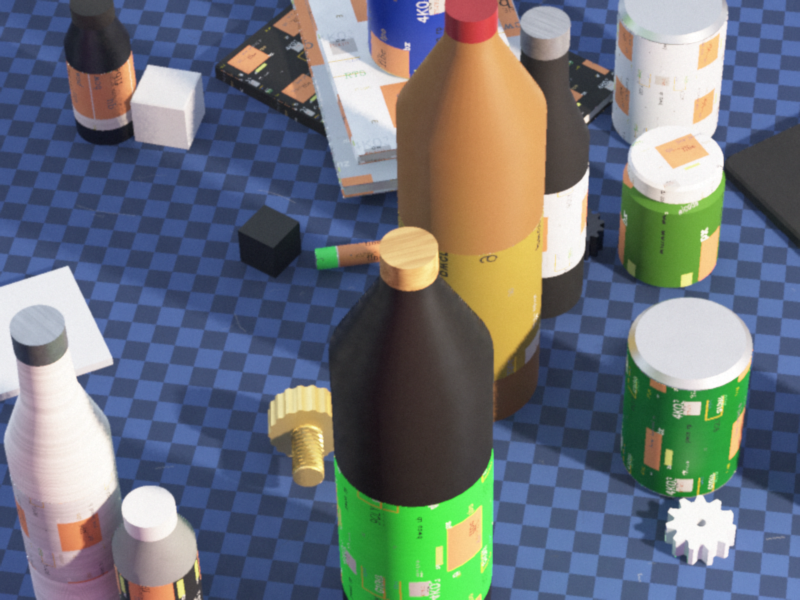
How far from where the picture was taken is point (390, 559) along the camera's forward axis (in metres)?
1.418

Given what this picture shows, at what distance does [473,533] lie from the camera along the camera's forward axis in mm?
1421

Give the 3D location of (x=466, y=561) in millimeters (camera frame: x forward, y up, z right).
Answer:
(1434, -147, 37)

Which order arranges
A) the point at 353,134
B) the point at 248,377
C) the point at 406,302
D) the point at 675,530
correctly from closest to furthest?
the point at 406,302 → the point at 675,530 → the point at 248,377 → the point at 353,134

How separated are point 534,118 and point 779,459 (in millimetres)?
292

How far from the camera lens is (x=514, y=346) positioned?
62.25 inches

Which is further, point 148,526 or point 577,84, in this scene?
point 577,84

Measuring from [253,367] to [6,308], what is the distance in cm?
17.2

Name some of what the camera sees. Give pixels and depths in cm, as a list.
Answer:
- cube [168,107]: 177.4 cm

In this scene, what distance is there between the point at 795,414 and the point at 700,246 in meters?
0.130

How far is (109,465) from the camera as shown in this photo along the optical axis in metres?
1.447

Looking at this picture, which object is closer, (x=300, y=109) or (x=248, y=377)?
(x=248, y=377)

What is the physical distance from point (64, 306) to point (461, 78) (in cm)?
38.3

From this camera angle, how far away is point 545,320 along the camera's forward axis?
1.683m

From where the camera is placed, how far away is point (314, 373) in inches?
65.16

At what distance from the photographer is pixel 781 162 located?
176.4 centimetres

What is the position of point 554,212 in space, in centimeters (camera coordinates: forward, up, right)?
(161.2, 5.5, 9.7)

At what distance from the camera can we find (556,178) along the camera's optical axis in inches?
62.63
